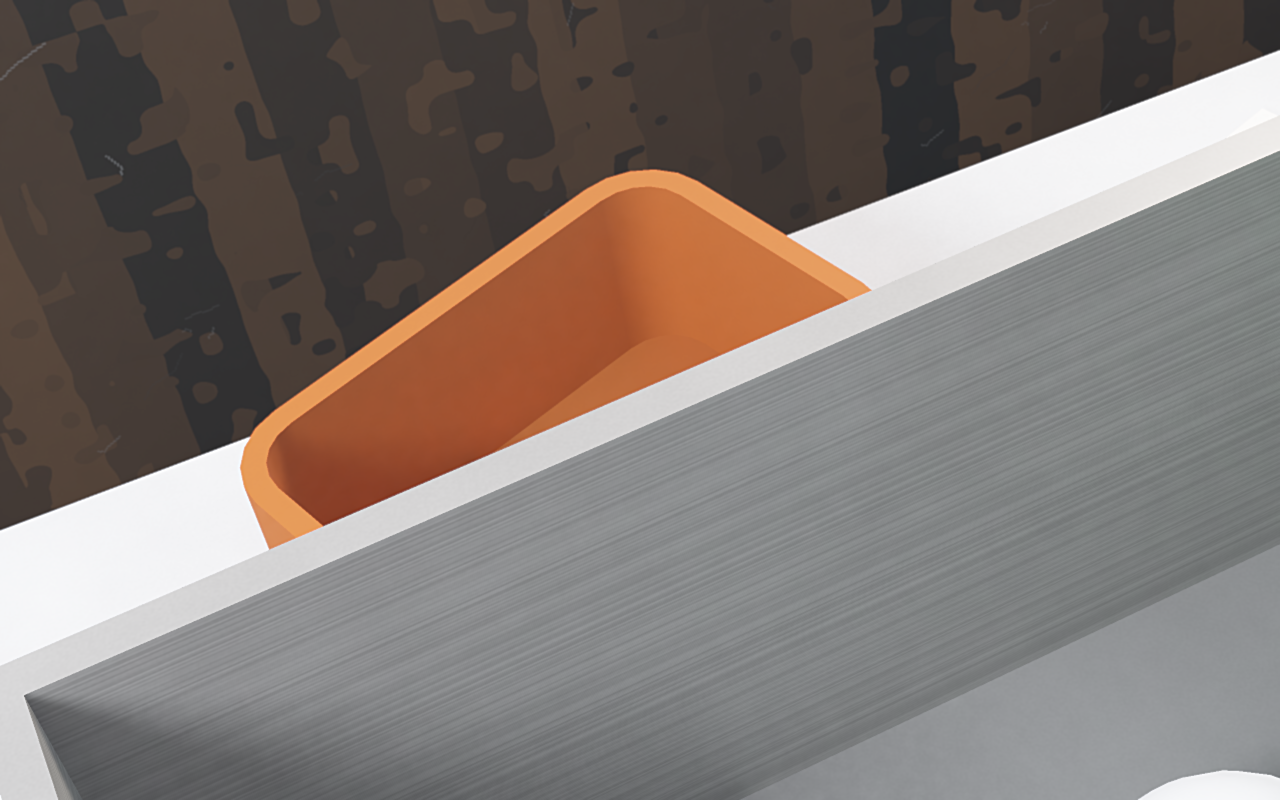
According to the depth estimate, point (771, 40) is 83 centimeters from the camera.
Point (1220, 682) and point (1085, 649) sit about 3 centimeters from each other.
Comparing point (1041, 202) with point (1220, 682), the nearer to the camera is point (1220, 682).
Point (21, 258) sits 77 centimeters from the camera.
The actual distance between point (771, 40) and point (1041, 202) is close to 26 centimeters.
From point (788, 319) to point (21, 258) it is 34 centimeters.
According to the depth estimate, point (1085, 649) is 49 centimeters from the camera.
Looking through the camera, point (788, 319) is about 53 centimeters away.
